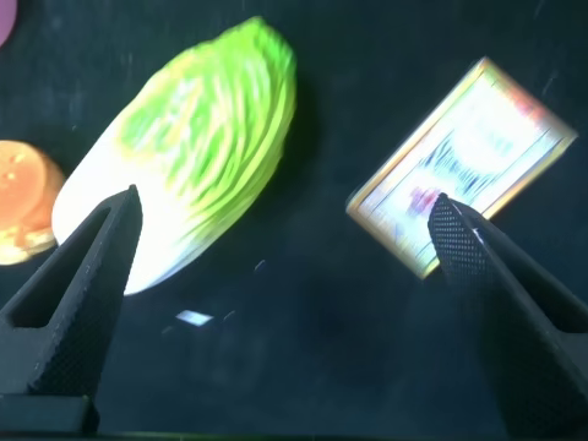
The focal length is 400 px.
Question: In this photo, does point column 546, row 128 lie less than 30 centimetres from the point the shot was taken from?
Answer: yep

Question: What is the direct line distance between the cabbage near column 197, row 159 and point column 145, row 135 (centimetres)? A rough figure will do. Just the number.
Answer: 3

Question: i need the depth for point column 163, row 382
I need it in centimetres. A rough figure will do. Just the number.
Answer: 30

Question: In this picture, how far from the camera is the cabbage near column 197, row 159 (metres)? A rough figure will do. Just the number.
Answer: 0.19

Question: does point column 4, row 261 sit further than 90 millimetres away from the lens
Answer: yep

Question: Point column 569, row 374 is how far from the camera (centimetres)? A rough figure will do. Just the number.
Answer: 7

